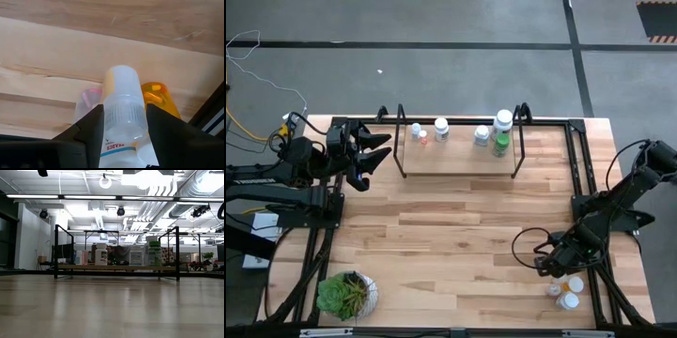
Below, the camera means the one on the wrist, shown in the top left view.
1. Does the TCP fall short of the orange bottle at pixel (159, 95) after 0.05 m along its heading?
No
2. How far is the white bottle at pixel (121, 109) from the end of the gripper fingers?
0.007 m
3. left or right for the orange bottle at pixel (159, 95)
Right
